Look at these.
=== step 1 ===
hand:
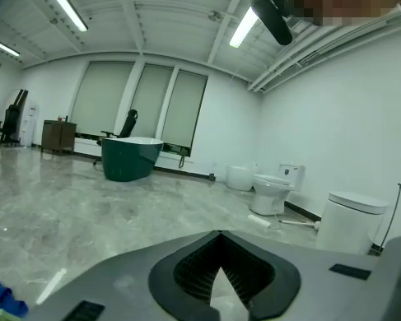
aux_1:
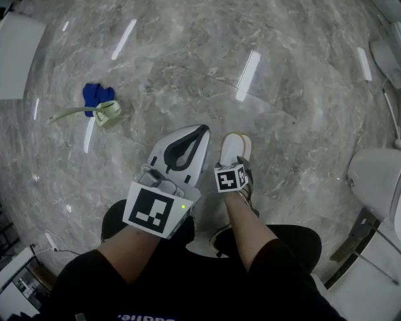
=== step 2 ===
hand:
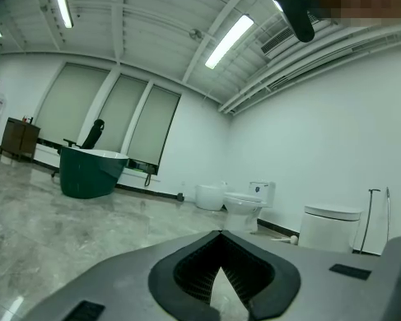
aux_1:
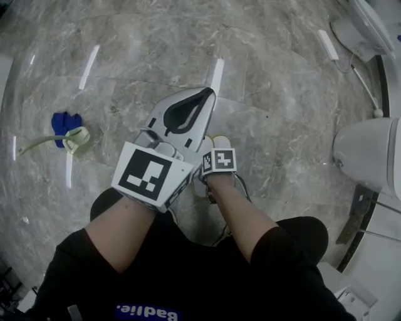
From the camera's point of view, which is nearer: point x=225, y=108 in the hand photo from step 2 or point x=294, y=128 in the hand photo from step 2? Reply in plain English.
Point x=294, y=128 in the hand photo from step 2 sits closer.
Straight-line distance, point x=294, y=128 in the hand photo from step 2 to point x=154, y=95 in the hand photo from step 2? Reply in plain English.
Around 3.19 metres.
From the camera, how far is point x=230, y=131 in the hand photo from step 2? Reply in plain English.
Close to 3.43 metres.
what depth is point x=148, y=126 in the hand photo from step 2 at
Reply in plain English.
2.88 metres.
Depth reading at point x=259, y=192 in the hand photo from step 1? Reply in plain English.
That's 1.28 metres.
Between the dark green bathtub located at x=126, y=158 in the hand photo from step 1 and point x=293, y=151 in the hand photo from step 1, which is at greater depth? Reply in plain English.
Point x=293, y=151 in the hand photo from step 1 lies farther out.
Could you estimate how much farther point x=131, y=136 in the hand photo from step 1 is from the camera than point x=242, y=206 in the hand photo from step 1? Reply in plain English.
About 1.42 metres further away.
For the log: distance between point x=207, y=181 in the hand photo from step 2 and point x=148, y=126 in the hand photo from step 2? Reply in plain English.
They're about 1.95 metres apart.
